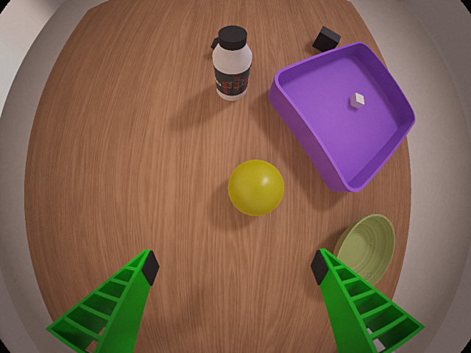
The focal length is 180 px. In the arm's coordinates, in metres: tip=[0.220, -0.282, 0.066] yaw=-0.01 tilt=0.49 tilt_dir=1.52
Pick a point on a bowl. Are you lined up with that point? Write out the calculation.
Bowl: pixel (367, 247)
Going straight down, the gripper lands at: (232, 223)
Offset right in the image ≈ 0.237 m
Offset up in the image ≈ -0.063 m
Image right, in the arm's axes = (cos(yaw), sin(yaw)) = (cos(-0.01), sin(-0.01)) = (1.000, -0.010)
Image up, in the arm's axes = (-sin(yaw), cos(yaw)) = (0.010, 1.000)
Move = offset right * image right + offset up * image up = 0.237 * (1.000, -0.010) + (-0.063) * (0.010, 1.000) = (0.236, -0.065) m
New position = tip + move = (0.220, -0.282) + (0.236, -0.065) = (0.456, -0.347) m
Length of the move = sqrt(0.236^2 + (-0.065)^2) = 0.245 m
Lined up (within 0.02 m)? 0.245 >= 0.02, so no
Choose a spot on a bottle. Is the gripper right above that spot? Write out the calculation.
Bottle: pixel (232, 62)
Going straight down, the gripper lands at: (232, 223)
Offset right in the image ≈ -0.001 m
Offset up in the image ≈ 0.182 m
Image right, in the arm's axes = (cos(yaw), sin(yaw)) = (cos(-0.01), sin(-0.01)) = (1.000, -0.010)
Image up, in the arm's axes = (-sin(yaw), cos(yaw)) = (0.010, 1.000)
Move = offset right * image right + offset up * image up = -0.001 * (1.000, -0.010) + 0.182 * (0.010, 1.000) = (0.001, 0.182) m
New position = tip + move = (0.220, -0.282) + (0.001, 0.182) = (0.221, -0.100) m
Length of the move = sqrt(0.001^2 + 0.182^2) = 0.182 m
Lined up (within 0.02 m)? 0.182 >= 0.02, so no
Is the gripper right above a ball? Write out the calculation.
Ball: pixel (255, 187)
Going straight down, the gripper lands at: (232, 223)
Offset right in the image ≈ 0.024 m
Offset up in the image ≈ 0.047 m
Image right, in the arm's axes = (cos(yaw), sin(yaw)) = (cos(-0.01), sin(-0.01)) = (1.000, -0.010)
Image up, in the arm's axes = (-sin(yaw), cos(yaw)) = (0.010, 1.000)
Move = offset right * image right + offset up * image up = 0.024 * (1.000, -0.010) + 0.047 * (0.010, 1.000) = (0.024, 0.047) m
New position = tip + move = (0.220, -0.282) + (0.024, 0.047) = (0.244, -0.235) m
Length of the move = sqrt(0.024^2 + 0.047^2) = 0.053 m
Lined up (within 0.02 m)? 0.053 >= 0.02, so no
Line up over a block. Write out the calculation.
Block: pixel (326, 40)
Going straight down, the gripper lands at: (232, 223)
Offset right in the image ≈ 0.176 m
Offset up in the image ≈ 0.318 m
Image right, in the arm's axes = (cos(yaw), sin(yaw)) = (cos(-0.01), sin(-0.01)) = (1.000, -0.010)
Image up, in the arm's axes = (-sin(yaw), cos(yaw)) = (0.010, 1.000)
Move = offset right * image right + offset up * image up = 0.176 * (1.000, -0.010) + 0.318 * (0.010, 1.000) = (0.179, 0.316) m
New position = tip + move = (0.220, -0.282) + (0.179, 0.316) = (0.399, 0.034) m
Length of the move = sqrt(0.179^2 + 0.316^2) = 0.363 m
Lined up before the move (within 0.02 m)? 0.363 >= 0.02, so no
